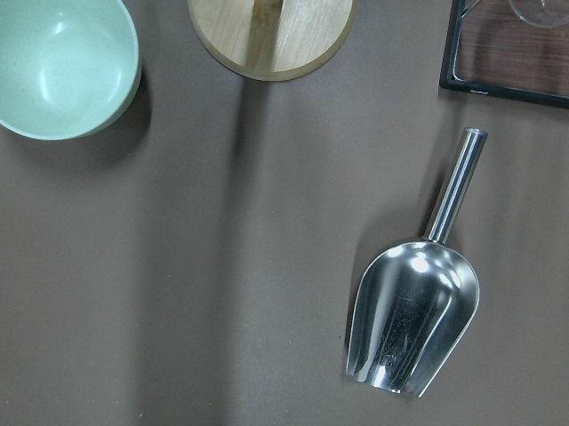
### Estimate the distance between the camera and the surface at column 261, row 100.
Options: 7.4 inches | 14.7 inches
14.7 inches

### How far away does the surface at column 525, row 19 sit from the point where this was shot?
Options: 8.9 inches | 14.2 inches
14.2 inches

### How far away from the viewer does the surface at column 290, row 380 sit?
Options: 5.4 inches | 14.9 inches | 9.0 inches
14.9 inches

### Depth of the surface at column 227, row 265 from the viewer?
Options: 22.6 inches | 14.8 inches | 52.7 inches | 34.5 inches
14.8 inches

